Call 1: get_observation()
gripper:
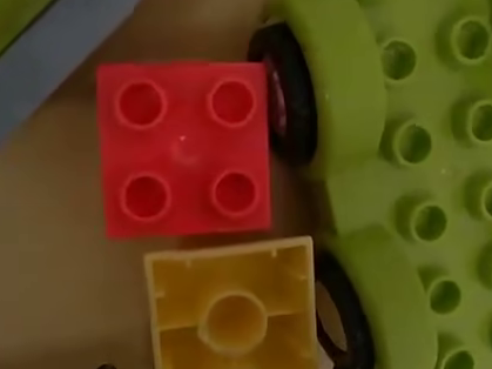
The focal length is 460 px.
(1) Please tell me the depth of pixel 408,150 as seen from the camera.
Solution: 9.6 cm.
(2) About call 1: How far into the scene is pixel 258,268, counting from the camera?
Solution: 9.0 cm.
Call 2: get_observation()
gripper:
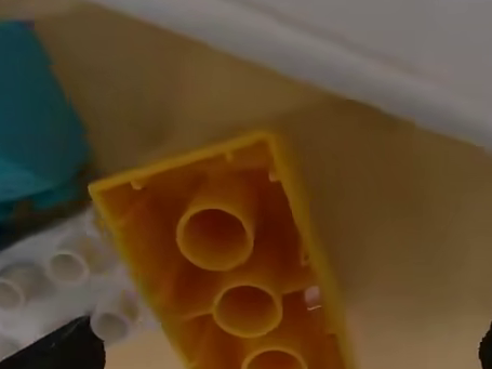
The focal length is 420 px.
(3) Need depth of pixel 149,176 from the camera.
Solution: 7.5 cm.
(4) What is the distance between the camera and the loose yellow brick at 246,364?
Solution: 8.7 cm.
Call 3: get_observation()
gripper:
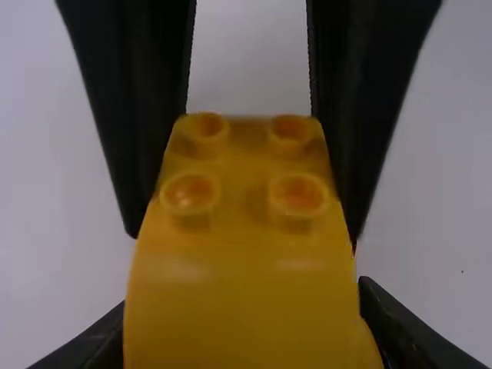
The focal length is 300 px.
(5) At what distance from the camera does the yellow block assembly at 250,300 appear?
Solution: 5.1 cm.
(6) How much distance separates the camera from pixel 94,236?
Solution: 12.2 cm.
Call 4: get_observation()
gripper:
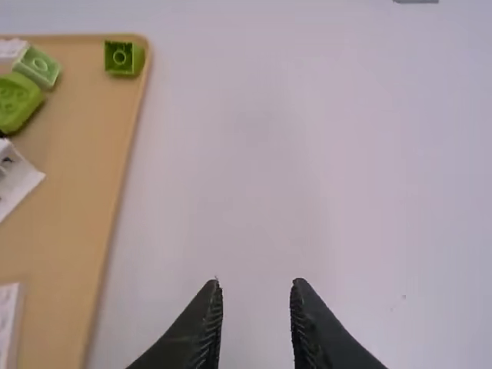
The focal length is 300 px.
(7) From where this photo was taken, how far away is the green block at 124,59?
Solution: 30.5 cm.
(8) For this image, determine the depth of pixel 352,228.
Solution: 22.6 cm.
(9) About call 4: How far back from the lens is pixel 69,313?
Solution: 18.9 cm.
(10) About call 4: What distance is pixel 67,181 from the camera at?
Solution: 24.2 cm.
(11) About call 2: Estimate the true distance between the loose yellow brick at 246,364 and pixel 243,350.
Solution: 0.4 cm.
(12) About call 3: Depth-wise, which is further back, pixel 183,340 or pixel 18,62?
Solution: Pixel 18,62.
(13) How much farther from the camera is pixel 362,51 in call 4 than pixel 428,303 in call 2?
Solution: 25.0 cm.
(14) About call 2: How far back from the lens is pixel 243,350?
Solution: 9.0 cm.
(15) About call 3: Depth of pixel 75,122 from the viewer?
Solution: 16.3 cm.
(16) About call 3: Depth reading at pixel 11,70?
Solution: 19.6 cm.
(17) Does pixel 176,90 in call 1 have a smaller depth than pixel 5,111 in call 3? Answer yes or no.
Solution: Yes.
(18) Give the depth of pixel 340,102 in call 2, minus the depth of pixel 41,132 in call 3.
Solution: -7.4 cm.
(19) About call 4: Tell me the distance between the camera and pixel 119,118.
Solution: 28.0 cm.
